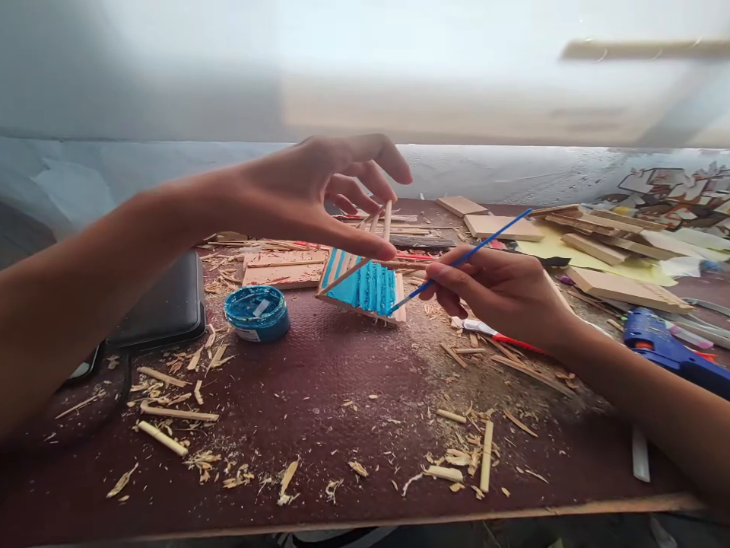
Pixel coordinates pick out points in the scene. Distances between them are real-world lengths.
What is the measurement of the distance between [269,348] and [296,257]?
0.534 feet

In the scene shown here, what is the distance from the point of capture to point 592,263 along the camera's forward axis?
41.4 centimetres

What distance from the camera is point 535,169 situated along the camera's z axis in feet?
2.04

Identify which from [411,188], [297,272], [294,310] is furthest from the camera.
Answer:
[411,188]

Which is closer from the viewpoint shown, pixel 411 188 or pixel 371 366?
pixel 371 366

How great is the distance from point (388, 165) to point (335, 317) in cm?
20.0

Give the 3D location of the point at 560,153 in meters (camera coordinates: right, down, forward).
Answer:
(0.434, -0.357, 0.594)

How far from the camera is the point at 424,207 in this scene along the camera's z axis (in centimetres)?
56.4

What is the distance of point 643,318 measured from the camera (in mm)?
305

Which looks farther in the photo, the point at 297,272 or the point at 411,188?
the point at 411,188

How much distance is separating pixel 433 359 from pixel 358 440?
0.11 meters

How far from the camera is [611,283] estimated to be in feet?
1.14

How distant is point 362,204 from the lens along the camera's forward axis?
0.721ft

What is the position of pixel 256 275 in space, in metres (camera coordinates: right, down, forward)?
(-0.136, 0.002, 0.294)

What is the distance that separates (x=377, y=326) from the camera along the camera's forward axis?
27.1cm

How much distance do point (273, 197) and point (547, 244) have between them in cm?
48.4

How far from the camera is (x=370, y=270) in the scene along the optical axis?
285mm

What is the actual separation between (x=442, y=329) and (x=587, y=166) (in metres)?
0.70

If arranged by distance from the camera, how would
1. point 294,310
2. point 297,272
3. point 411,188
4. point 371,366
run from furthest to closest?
1. point 411,188
2. point 297,272
3. point 294,310
4. point 371,366

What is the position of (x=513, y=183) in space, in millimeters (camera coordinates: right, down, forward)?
(362, -296, 645)

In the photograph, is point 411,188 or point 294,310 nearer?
point 294,310

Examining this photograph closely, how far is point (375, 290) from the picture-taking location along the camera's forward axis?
269 mm

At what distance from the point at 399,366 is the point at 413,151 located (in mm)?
536
